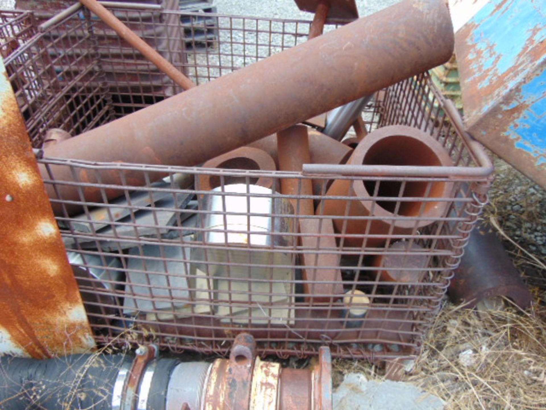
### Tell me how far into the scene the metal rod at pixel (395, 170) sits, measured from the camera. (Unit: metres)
1.29 meters

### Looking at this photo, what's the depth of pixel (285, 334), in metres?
1.59 meters

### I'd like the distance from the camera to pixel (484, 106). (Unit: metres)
1.42 meters

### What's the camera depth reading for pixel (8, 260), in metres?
1.39 meters

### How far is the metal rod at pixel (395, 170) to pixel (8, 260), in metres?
0.88 meters

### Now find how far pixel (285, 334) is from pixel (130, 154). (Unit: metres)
0.61 meters

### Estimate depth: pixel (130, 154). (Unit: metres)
1.57 meters

